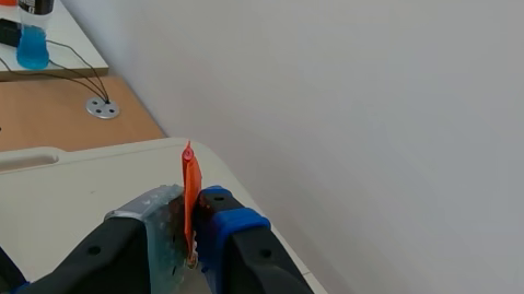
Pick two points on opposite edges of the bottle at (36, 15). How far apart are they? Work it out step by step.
Physical span ≈ 6.3 cm
Edge pixels: (19, 15), (49, 15)
Apparent span = 49 - 19 = 30 px
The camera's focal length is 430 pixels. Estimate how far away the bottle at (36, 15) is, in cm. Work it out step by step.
Depth = focal length · physical span / apparent span = 430 · 6.3 / 30 = 90.3 cm
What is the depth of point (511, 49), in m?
0.438
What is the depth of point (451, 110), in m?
0.497
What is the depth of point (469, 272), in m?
0.521
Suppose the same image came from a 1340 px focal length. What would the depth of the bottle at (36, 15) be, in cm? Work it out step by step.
Depth = focal length · physical span / apparent span = 1340 · 6.3 / 30 = 281.4 cm
